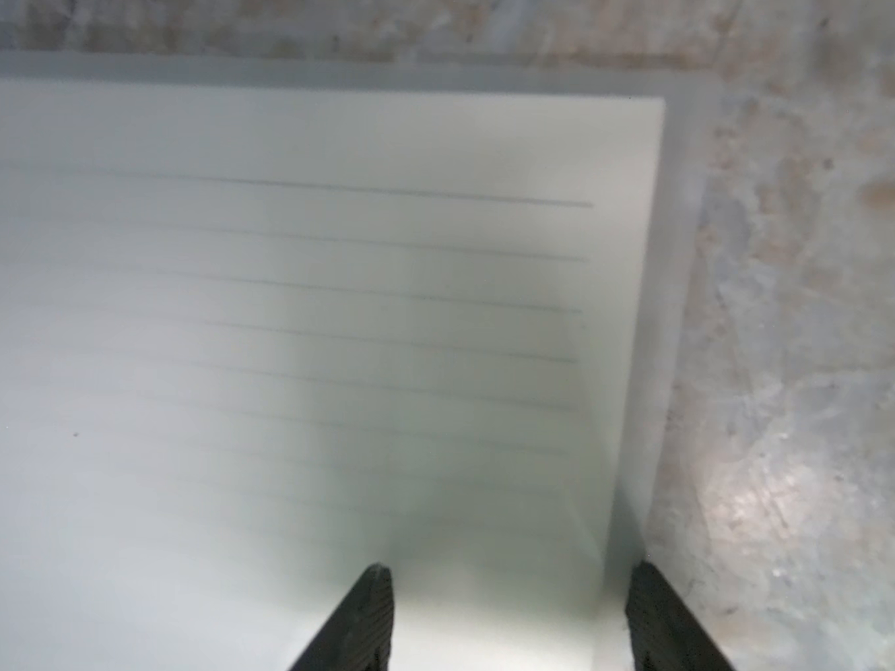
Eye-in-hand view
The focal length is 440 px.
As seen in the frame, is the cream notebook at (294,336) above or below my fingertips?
Above.

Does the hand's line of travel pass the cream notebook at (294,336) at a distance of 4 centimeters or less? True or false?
False.

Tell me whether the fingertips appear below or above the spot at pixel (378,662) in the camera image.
Above.

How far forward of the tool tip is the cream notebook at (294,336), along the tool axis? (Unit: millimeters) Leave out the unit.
22

